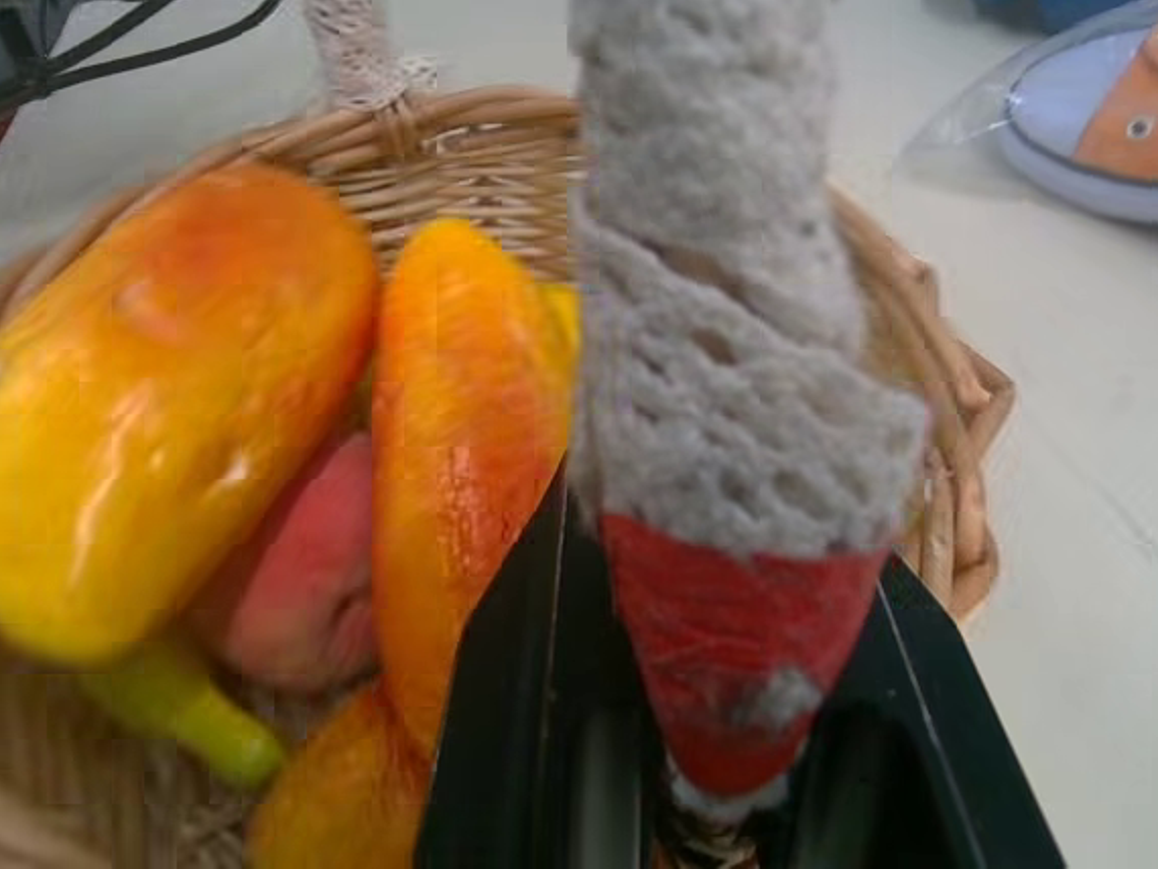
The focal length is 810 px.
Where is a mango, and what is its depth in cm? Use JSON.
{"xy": [181, 370], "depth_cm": 13.2}
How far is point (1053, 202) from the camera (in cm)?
37.0
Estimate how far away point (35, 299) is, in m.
0.147
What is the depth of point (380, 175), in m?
0.212
